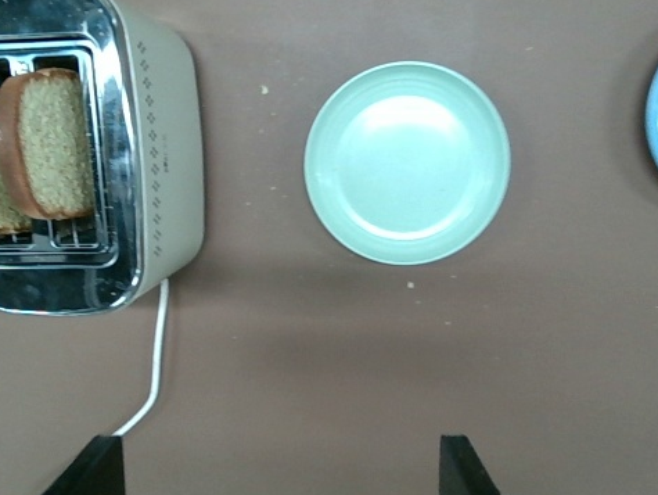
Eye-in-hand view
- Is pixel 394,387 further away from the camera than pixel 140,279?
= Yep.
- How far back from the lens is pixel 274,483? (Unit: meters)
= 0.632
- distance pixel 140,279 and pixel 274,483
(Unit: meters)
= 0.346
- which one is more distant pixel 147,375 or pixel 378,0
= pixel 147,375
- Now find how far pixel 147,375 is from pixel 412,7. (Unit: meters)
= 0.489
- what depth is pixel 184,88 at
(Unit: meters)
= 0.499
